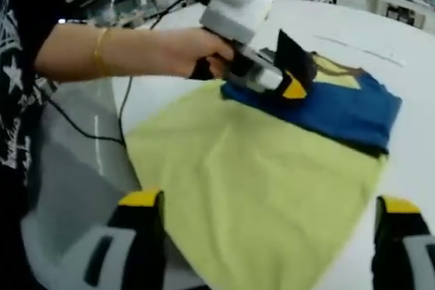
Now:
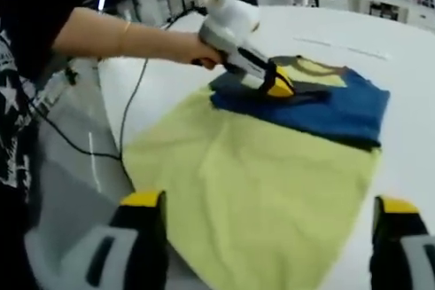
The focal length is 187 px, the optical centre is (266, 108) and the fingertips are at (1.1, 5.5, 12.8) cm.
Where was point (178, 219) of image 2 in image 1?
[178, 213]
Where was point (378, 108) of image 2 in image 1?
[389, 115]
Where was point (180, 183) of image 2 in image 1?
[183, 174]
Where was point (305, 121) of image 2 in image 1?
[314, 121]
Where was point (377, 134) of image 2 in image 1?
[386, 141]
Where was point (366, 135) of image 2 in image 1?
[375, 141]
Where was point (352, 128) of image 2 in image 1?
[361, 133]
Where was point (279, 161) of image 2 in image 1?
[285, 160]
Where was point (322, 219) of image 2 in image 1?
[324, 222]
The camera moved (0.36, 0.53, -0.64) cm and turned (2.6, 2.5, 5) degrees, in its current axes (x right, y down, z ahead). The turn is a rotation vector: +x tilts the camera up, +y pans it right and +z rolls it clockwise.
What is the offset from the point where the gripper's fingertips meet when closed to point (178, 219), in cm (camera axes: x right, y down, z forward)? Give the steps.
Match in image 1: (178, 213)
Lens distortion: too large to triangulate
Depth by eye ~ 17.8 cm
Right of the camera ~ -10.6 cm
Down from the camera ~ 13.4 cm
From the fingertips = (right, down, depth) - fingertips = (-10.6, 13.4, 17.8) - (1.1, 5.5, 12.8) = (-11.7, 7.9, 5.0) cm
Between the fingers? no
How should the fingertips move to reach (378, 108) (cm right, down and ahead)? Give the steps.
Match in image 1: (389, 115)
Lens distortion: too large to triangulate
Depth by eye ~ 26.4 cm
Right of the camera ~ 18.1 cm
Down from the camera ~ 0.1 cm
From the fingertips = (right, down, depth) - fingertips = (18.1, 0.1, 26.4) - (1.1, 5.5, 12.8) = (17.0, -5.4, 13.6) cm
Between the fingers? no
